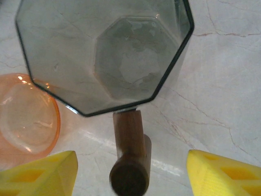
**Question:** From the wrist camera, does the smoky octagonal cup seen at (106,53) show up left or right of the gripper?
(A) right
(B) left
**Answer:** (B) left

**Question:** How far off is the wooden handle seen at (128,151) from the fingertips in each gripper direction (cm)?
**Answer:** left 0.1 centimeters; up 1.0 centimeters; back 0.4 centimeters

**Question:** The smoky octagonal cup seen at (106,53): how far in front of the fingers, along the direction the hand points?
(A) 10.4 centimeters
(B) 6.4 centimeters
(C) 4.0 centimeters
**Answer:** (A) 10.4 centimeters

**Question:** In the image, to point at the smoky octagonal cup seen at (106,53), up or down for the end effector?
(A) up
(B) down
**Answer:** (A) up

